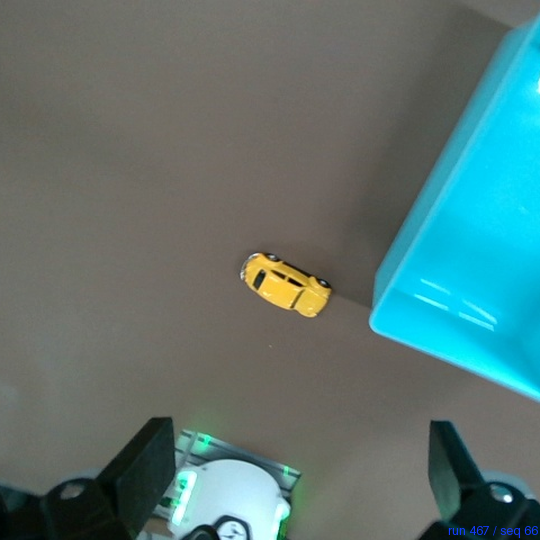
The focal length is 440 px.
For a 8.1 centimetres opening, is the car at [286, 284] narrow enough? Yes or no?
yes
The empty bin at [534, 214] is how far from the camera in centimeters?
49.5 centimetres
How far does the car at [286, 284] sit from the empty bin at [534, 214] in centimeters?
29.6 centimetres
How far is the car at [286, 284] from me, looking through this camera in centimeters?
50.5 centimetres
